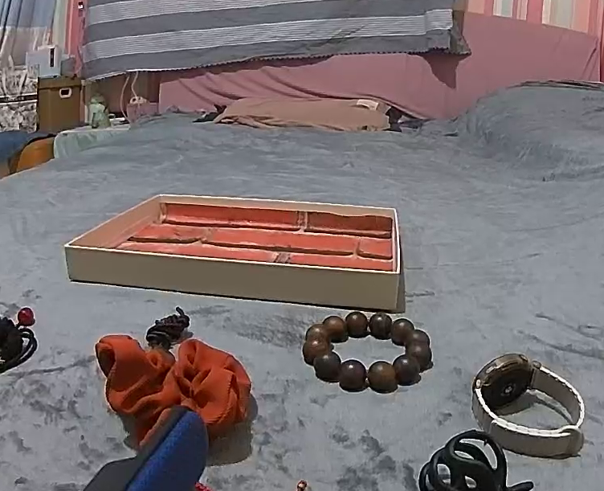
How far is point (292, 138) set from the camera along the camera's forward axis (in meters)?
1.505

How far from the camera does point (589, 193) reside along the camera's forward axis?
0.730 m

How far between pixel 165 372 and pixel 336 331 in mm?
151

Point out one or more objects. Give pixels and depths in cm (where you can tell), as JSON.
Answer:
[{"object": "white-strapped wristwatch", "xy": [528, 403], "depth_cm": 30.1}, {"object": "rust-orange fabric scrunchie", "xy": [179, 383], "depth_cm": 27.1}, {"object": "brown wooden bead bracelet", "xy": [368, 353]}]

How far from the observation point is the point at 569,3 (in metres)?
1.907

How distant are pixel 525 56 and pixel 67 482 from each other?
7.316 ft

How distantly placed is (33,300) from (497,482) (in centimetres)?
42.2

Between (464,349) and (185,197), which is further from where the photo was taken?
(185,197)

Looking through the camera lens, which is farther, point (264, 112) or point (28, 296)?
point (264, 112)

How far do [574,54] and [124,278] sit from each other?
7.138ft

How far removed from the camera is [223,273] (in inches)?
17.18

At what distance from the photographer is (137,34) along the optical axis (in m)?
2.065

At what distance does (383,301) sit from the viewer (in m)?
0.423

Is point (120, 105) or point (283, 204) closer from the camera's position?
point (283, 204)

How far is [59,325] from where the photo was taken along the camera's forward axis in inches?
15.11

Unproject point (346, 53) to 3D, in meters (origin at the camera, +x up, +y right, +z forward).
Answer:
(0.822, 0.164, 2.016)

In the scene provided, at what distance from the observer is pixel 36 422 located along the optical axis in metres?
0.267

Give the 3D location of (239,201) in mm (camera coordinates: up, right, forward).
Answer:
(59, -85, 665)
